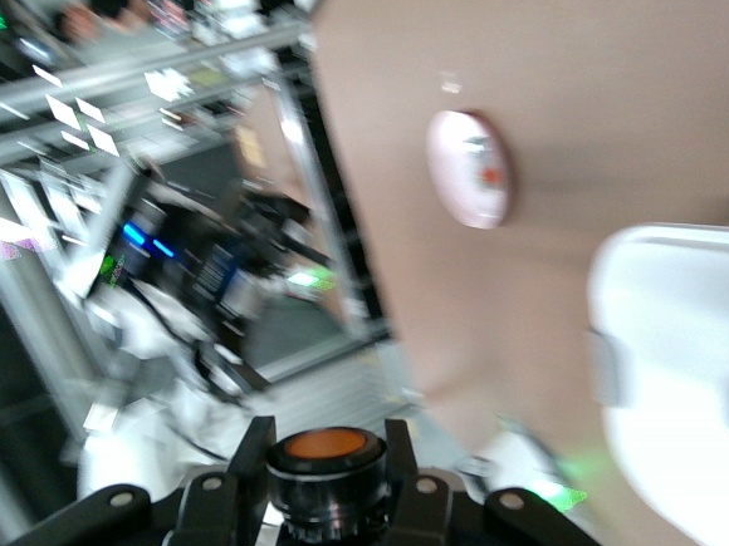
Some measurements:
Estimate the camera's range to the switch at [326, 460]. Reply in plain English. The picture puts the switch at [326, 460] at a depth of 0.13 m.
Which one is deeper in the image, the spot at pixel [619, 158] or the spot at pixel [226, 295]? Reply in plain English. Between the spot at pixel [619, 158] and the spot at pixel [226, 295], the one that lies farther from the camera is the spot at pixel [619, 158].
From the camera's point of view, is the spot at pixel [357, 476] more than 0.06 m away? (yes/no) yes
